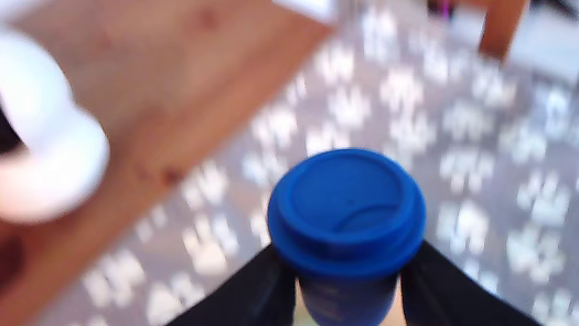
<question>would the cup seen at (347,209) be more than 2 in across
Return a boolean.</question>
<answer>false</answer>
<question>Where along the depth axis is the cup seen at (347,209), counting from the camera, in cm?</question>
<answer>roughly 10.0 cm</answer>
